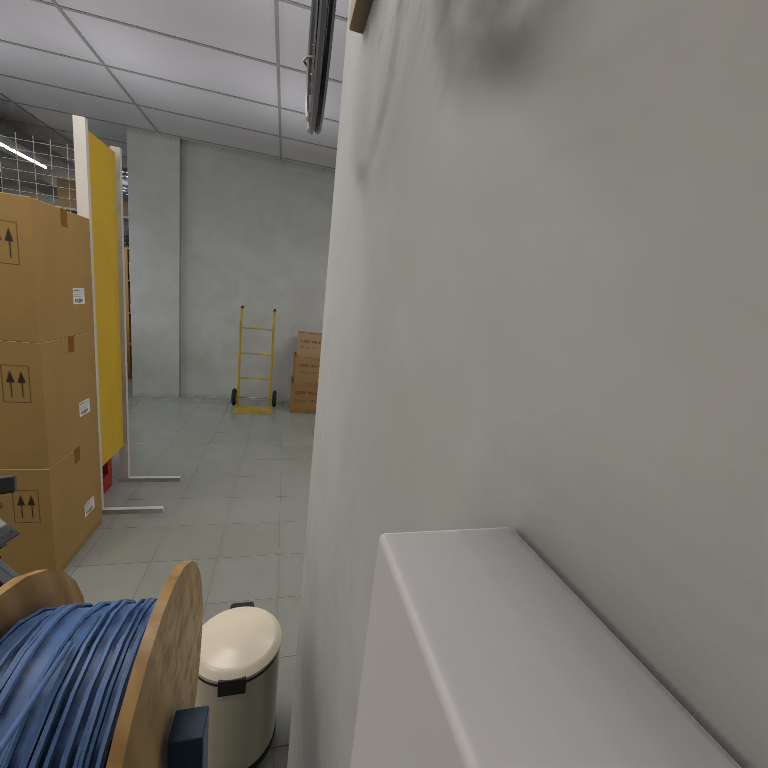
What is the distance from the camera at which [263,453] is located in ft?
10.62

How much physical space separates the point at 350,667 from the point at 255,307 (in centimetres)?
456.6

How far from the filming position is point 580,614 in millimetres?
86

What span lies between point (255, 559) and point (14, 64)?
157.61 inches

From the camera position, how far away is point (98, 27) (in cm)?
228.8

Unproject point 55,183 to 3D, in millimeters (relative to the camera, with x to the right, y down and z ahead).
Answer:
(-4276, -2610, 4942)

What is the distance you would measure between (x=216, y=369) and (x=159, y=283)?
1101mm

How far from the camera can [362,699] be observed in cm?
11.5

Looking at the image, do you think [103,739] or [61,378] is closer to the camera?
[103,739]

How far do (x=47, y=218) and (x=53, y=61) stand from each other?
2.35 meters

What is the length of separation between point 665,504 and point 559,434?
0.03 m

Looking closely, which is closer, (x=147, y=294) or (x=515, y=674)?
(x=515, y=674)

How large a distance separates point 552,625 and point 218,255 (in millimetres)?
4838

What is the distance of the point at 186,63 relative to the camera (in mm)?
2559

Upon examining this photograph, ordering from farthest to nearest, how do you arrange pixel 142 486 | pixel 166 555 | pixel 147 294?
pixel 147 294, pixel 142 486, pixel 166 555

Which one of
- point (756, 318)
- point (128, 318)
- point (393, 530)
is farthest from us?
point (128, 318)

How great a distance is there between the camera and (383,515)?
0.26m

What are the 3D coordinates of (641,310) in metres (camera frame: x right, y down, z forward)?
(0.056, -0.016, 0.082)

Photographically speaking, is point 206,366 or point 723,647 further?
point 206,366

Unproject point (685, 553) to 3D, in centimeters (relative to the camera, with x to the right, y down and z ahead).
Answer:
(5.6, 3.2, 7.1)

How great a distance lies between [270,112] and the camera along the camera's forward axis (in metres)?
3.12

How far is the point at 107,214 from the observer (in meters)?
2.08

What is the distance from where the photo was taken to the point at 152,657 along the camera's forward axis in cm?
39.3
